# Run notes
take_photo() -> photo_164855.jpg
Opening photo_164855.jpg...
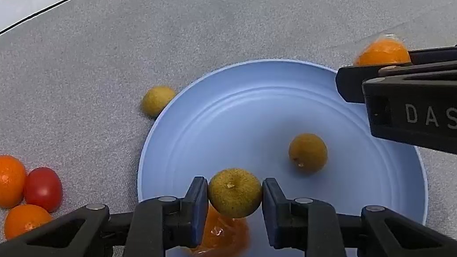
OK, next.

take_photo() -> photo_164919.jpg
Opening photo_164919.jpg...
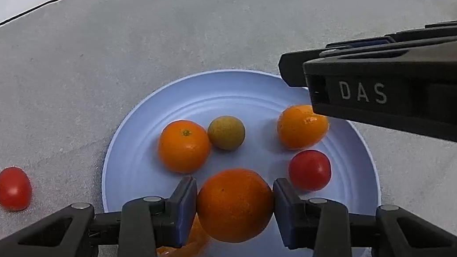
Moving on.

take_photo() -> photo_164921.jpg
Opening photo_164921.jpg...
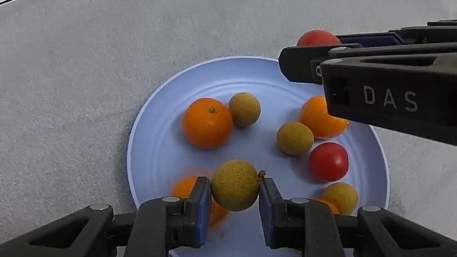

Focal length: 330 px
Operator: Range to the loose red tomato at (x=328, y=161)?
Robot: 24.3 centimetres.
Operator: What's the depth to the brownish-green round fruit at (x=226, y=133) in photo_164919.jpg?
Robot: 24.7 centimetres.
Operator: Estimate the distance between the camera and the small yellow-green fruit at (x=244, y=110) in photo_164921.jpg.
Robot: 26.2 centimetres.
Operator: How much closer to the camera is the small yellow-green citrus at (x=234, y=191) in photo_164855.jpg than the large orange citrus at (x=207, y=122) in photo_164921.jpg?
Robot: 10.7 centimetres.
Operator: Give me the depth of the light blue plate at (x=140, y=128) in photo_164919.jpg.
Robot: 24.6 centimetres.
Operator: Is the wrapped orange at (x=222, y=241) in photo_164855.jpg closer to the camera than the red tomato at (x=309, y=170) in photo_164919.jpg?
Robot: Yes.
